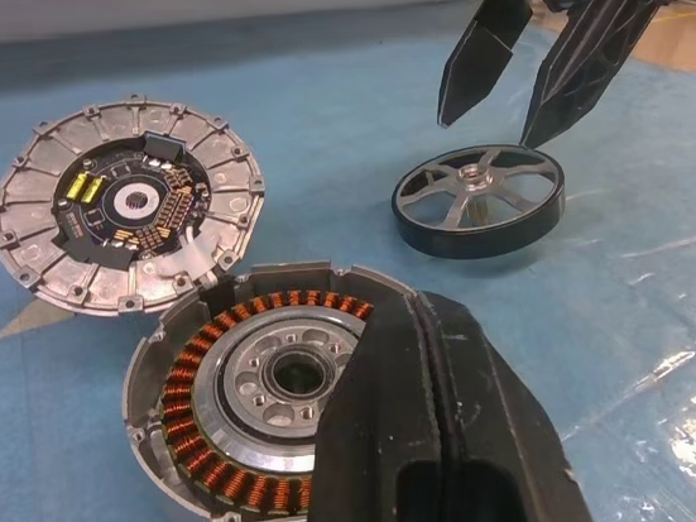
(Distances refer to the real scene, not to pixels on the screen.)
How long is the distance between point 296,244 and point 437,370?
0.18 metres

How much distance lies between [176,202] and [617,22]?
6.75 inches

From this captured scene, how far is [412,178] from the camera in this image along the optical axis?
26.5 cm

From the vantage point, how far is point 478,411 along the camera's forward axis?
6.3cm

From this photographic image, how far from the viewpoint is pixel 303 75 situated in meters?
0.44

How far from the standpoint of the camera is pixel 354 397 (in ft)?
0.23

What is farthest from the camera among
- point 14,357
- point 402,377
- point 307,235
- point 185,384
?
point 307,235

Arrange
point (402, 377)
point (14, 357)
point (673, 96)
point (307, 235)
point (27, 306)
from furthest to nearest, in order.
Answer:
point (673, 96) → point (307, 235) → point (27, 306) → point (14, 357) → point (402, 377)

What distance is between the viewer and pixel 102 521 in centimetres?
13.8

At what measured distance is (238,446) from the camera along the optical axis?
0.426 feet

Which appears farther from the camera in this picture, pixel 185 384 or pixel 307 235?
pixel 307 235

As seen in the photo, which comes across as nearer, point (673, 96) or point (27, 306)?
point (27, 306)

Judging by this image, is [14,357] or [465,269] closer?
[14,357]

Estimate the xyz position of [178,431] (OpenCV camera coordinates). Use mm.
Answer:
(-46, 46, 134)

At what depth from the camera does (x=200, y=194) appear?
19.0cm

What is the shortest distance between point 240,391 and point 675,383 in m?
0.16

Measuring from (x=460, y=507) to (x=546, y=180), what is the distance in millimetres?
220

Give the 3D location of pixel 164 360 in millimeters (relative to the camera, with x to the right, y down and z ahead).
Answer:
(-56, 31, 153)

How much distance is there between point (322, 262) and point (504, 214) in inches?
3.79

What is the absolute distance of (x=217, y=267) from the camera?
173 millimetres

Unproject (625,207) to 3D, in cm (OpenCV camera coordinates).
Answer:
(15.7, -3.0, 27.6)

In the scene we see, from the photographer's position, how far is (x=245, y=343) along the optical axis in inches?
6.12

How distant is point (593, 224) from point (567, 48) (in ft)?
0.38
